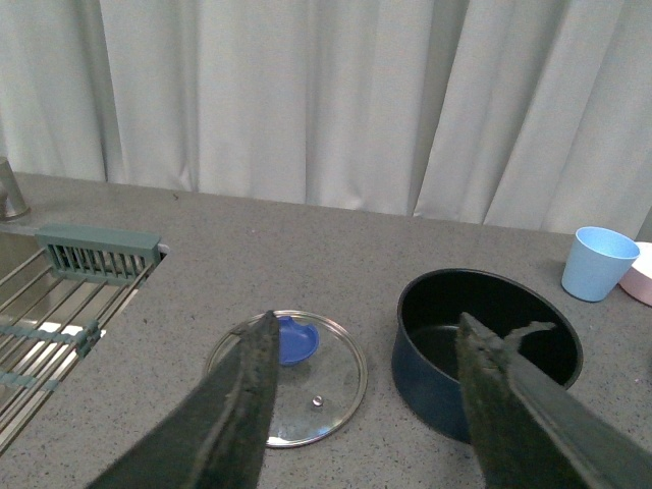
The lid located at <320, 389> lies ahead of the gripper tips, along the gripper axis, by 20.5 centimeters.
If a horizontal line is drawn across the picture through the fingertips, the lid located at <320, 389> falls below it.
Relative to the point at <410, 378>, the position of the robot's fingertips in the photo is higher.
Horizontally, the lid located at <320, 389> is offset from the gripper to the left.
